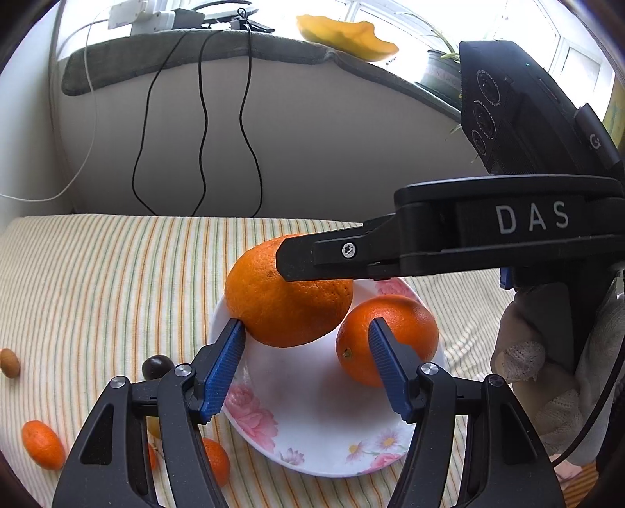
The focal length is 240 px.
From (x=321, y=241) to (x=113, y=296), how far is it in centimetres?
18.0

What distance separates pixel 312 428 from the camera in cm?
12.7

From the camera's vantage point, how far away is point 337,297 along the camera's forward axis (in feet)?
0.374

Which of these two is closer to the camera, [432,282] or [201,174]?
[432,282]

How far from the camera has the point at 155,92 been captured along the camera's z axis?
21.8 centimetres

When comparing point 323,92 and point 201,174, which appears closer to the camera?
point 323,92

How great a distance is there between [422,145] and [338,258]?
441 millimetres

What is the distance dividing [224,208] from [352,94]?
29.7 cm

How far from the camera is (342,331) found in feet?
0.479

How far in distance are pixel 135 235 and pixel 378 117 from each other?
0.388 meters

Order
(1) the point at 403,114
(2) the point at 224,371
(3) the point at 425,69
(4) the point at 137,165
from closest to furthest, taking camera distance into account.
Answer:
(2) the point at 224,371 → (4) the point at 137,165 → (1) the point at 403,114 → (3) the point at 425,69

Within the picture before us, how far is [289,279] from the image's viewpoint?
0.325 ft

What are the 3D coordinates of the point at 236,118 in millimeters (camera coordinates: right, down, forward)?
(-102, -203, 291)

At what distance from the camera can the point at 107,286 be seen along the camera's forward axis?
15.0cm

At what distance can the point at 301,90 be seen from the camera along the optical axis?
284mm

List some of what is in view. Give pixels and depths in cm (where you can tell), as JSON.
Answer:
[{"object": "dark round cherry-like fruit", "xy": [156, 365], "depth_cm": 11.8}, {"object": "small orange kumquat", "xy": [42, 444]}]

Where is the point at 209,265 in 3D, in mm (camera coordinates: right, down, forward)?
(-87, 5, 198)

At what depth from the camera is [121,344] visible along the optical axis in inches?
5.10
